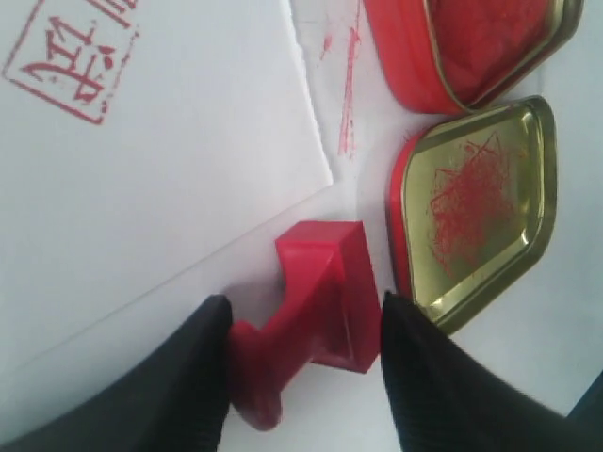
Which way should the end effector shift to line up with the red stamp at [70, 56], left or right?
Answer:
Left.
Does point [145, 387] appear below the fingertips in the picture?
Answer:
Yes.
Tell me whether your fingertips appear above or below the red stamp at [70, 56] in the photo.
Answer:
Below.
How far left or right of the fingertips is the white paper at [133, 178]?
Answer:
Left by 39 mm.
